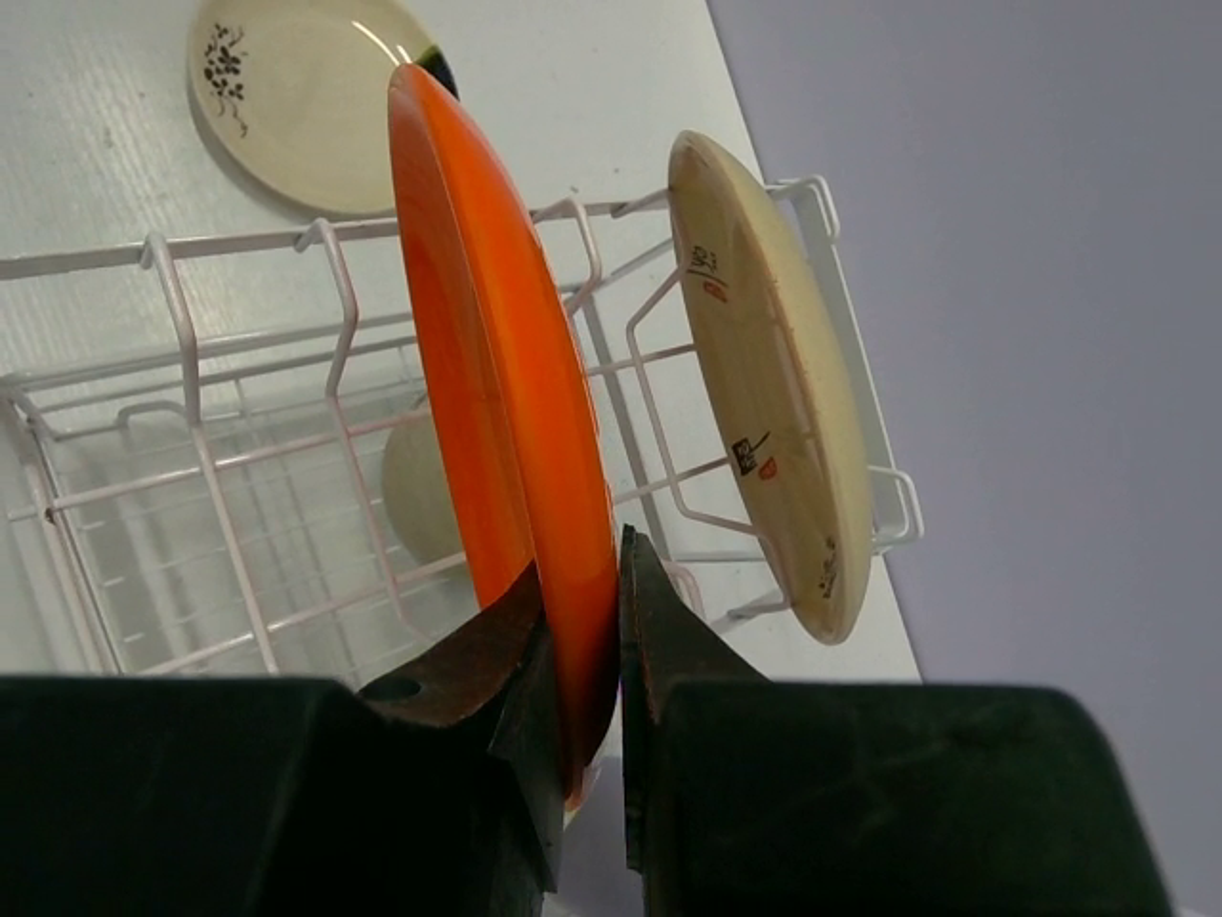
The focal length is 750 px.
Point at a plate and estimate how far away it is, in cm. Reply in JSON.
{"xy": [760, 386], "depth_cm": 27.0}
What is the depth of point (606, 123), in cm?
55.2
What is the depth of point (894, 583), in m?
0.67
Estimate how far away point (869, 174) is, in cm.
56.0
